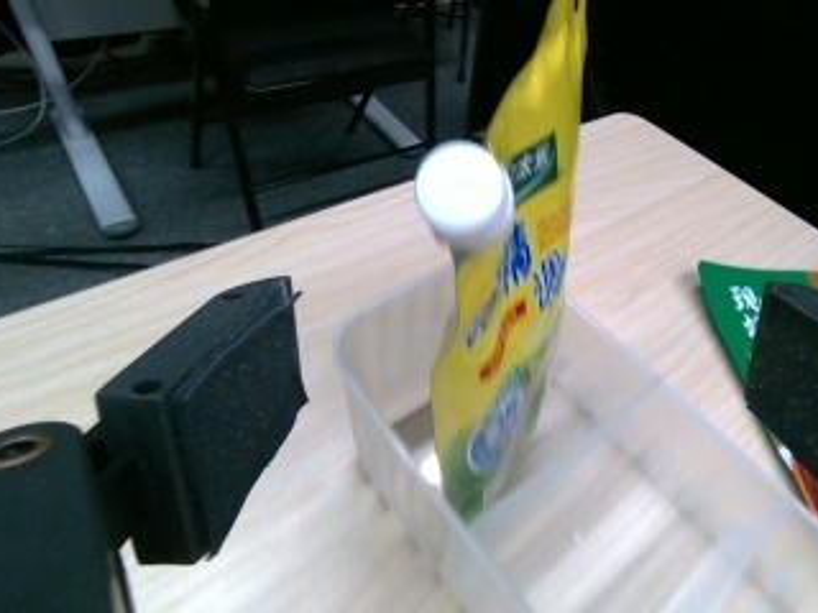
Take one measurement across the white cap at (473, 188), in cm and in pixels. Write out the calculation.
Actual size ≈ 1.8 cm
Edge pixels: (427, 221), (500, 169)
Size in the image = sqrt((500 - 427)^2 + (221 - 169)^2) = 90 px
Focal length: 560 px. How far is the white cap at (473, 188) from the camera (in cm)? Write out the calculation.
Depth = focal length * actual size / size in the image = 560 * 1.8 / 90 = 11.2 cm
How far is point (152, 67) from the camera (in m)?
1.634
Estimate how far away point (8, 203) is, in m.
1.181
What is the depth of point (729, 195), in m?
0.513
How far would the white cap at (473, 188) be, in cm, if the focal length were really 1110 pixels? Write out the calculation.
Depth = focal length * actual size / size in the image = 1110 * 1.8 / 90 = 22.2 cm
